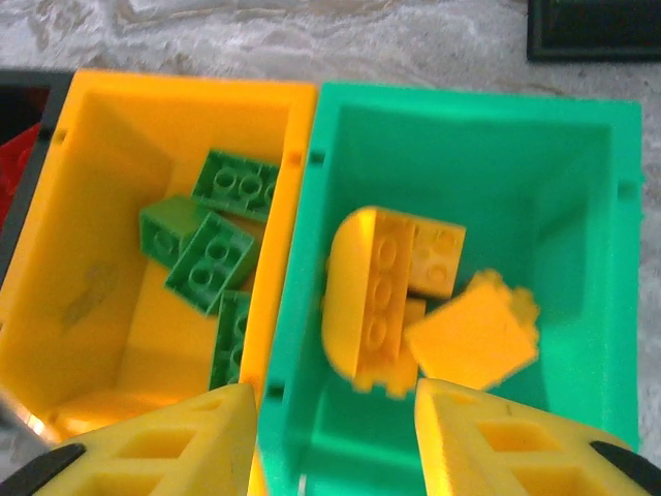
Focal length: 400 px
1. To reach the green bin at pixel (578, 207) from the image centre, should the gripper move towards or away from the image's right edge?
towards
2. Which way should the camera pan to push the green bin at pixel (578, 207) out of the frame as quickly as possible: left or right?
left
